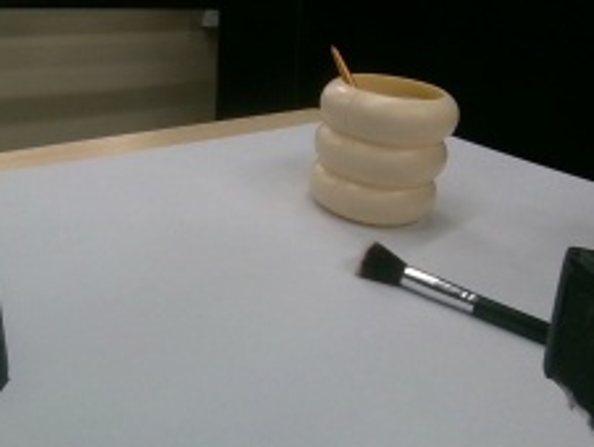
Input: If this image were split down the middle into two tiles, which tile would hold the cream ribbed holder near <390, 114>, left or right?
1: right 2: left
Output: 1
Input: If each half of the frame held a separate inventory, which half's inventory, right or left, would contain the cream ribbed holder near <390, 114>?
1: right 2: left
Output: 1
